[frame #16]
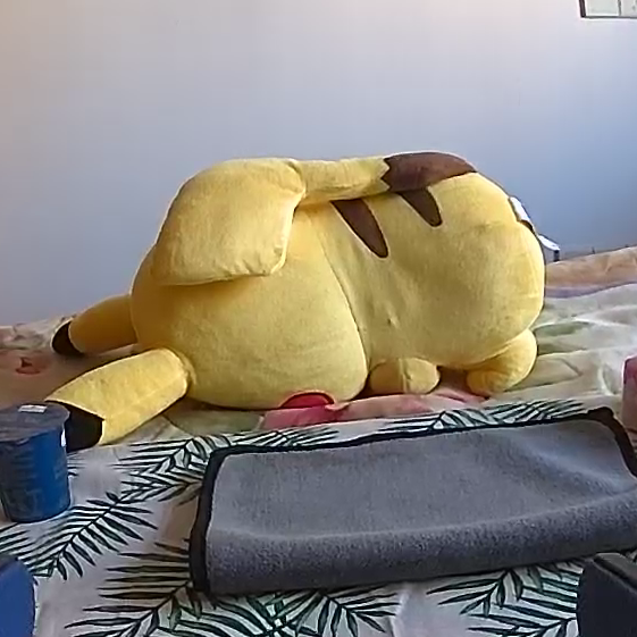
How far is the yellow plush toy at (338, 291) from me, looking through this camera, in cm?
~72.2 cm

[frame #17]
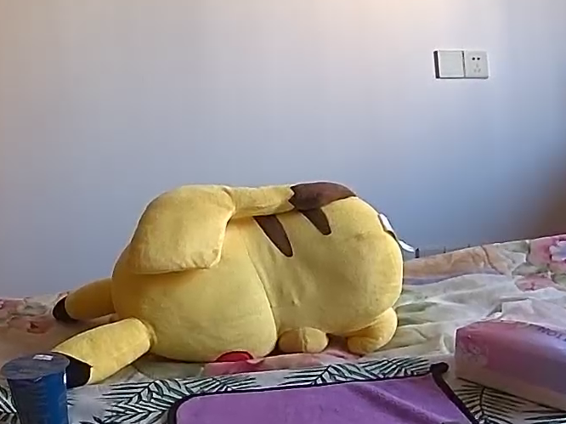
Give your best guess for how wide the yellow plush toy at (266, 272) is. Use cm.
~21.0 cm

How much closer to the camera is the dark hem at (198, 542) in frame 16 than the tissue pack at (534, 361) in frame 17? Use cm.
9.7 cm

